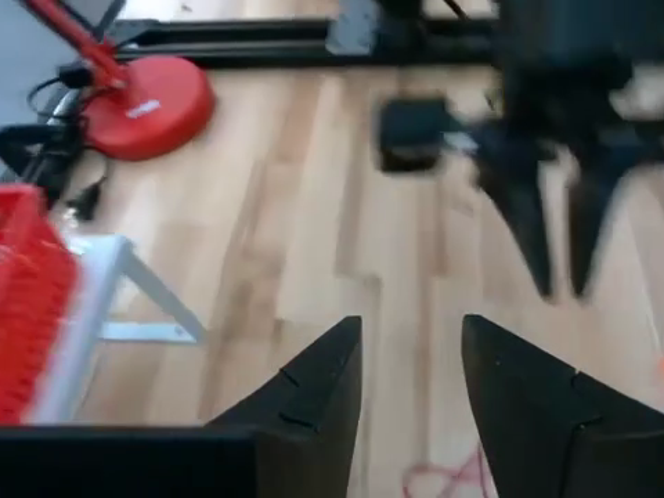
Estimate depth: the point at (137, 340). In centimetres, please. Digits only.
38.8
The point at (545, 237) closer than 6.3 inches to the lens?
No
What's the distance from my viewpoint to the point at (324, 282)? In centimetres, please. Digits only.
38.8
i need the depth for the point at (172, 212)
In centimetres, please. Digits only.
45.7
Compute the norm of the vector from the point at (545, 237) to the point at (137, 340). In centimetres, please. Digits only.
33.1
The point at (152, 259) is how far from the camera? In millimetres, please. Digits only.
431
